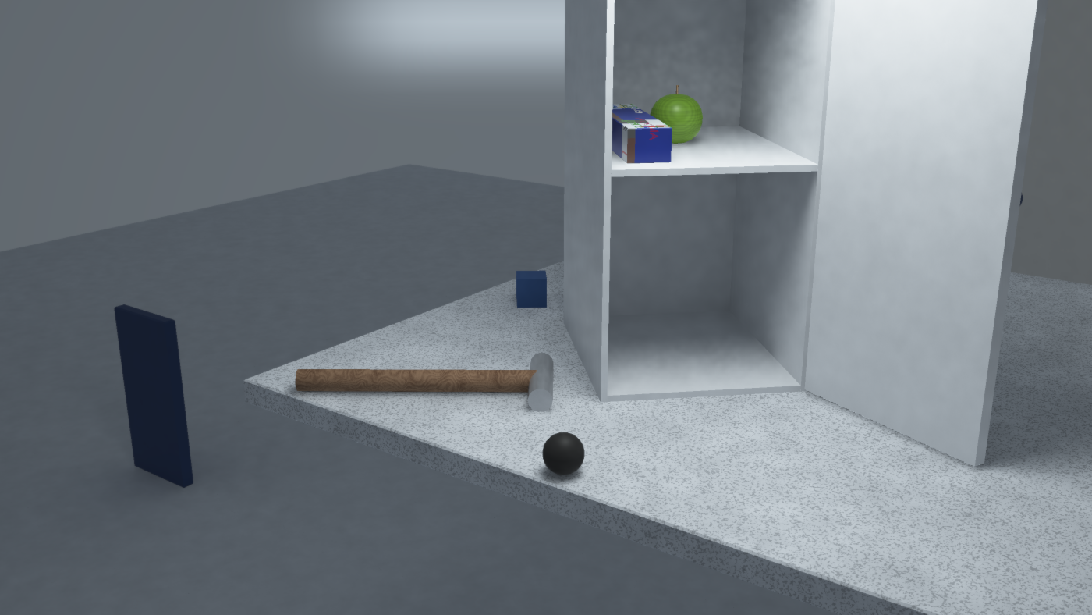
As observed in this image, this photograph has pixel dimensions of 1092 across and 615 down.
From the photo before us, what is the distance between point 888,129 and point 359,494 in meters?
2.16

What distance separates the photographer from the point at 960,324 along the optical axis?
3.313ft

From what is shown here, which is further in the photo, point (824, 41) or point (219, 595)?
point (219, 595)

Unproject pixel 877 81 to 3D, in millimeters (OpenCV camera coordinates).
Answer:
(322, -219, 1047)

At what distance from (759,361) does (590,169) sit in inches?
12.23

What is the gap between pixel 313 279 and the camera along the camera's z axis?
15.967ft

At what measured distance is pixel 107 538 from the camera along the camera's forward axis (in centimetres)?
269.5

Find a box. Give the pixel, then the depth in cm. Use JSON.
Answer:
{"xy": [639, 136], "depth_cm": 112.5}

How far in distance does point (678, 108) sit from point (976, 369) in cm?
43.6

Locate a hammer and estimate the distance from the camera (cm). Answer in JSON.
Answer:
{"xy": [438, 381], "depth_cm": 119.1}

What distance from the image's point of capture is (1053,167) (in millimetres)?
3930

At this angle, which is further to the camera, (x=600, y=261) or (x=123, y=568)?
(x=123, y=568)

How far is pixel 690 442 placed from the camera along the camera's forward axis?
3.543ft

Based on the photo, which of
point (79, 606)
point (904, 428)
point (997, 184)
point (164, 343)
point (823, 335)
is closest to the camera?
point (997, 184)

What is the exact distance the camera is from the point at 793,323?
1.22 meters

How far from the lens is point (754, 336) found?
4.457 feet

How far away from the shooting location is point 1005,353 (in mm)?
1321

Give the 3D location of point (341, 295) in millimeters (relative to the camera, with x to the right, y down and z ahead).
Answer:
(-879, -52, 4631)

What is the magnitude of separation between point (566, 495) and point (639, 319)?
475mm
